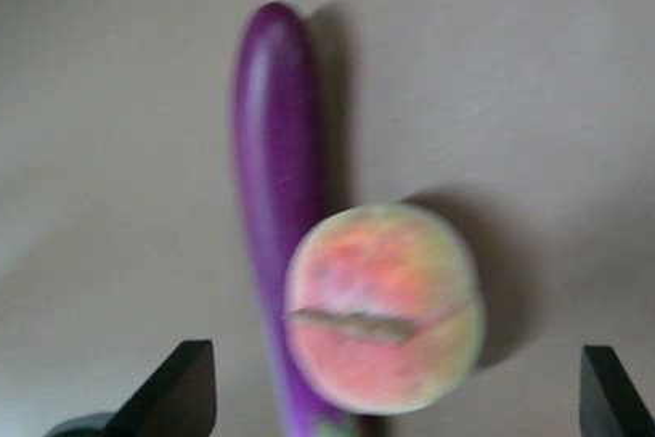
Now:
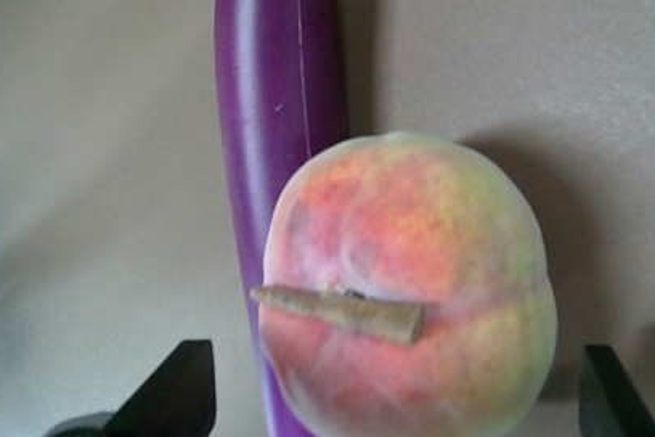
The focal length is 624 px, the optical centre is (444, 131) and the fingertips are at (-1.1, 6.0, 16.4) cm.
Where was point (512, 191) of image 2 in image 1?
[458, 242]
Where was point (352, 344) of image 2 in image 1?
[362, 346]
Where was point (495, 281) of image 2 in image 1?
[450, 301]
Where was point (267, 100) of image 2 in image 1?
[274, 175]
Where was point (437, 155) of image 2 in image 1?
[412, 225]
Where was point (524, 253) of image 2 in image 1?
[466, 280]
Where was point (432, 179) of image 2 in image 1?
[410, 242]
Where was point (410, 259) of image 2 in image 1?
[399, 294]
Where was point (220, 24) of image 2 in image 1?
[234, 120]
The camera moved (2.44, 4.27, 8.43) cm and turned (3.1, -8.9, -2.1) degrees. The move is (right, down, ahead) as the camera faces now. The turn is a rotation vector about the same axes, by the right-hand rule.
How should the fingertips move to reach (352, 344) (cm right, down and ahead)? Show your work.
Same point in image 1: (362, 346)
Lens distortion: small
Without the rotation = (362, 346) rotated by (-3.1, 8.9, 2.1) degrees = (450, 381)
Disparity in x = 450 - 352 = 98 px
Pixels from centre = 450 - 444 = 6 px
Depth = (focal length × move right - pixels from centre × move ahead) / disparity = (624 × 2.44 - 6 × 8.43) / 98 = (1522.56 - 50.58) / 98 = 1471.98 / 98 = 15.0 cm
Right of the camera = (x - centre x) × depth / focal length = (352 - 444) × 15.0 / 624 = -2.2 cm
Down from the camera = (y - centre y) × depth / focal length = (344 - 131) × 15.0 / 624 = 5.1 cm
From the fingertips = (right, down, depth) - fingertips = (-2.2, 5.1, 15.0) - (-1.1, 6.0, 16.4) = (-1.1, -0.9, -1.4) cm
Between the fingers? yes
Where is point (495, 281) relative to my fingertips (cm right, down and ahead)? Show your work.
Same point in image 1: (450, 301)
Lens distortion: small
Without the rotation = (450, 301) rotated by (-3.1, 8.9, 2.1) degrees = (542, 342)
Disparity in y = 342 - 281 = 61 px
Pixels from centre = 342 - 131 = 211 px
Depth = (focal length × move down - pixels from centre × move ahead) / disparity = (624 × 4.27 - 211 × 8.43) / 61 = (2664.48 - 1778.73) / 61 = 885.75 / 61 = 14.5 cm
Right of the camera = (x - centre x) × depth / focal length = (495 - 444) × 14.5 / 624 = 1.2 cm
Down from the camera = (y - centre y) × depth / focal length = (281 - 131) × 14.5 / 624 = 3.5 cm
From the fingertips = (right, down, depth) - fingertips = (1.2, 3.5, 14.5) - (-1.1, 6.0, 16.4) = (2.3, -2.5, -1.9) cm
Between the fingers? no
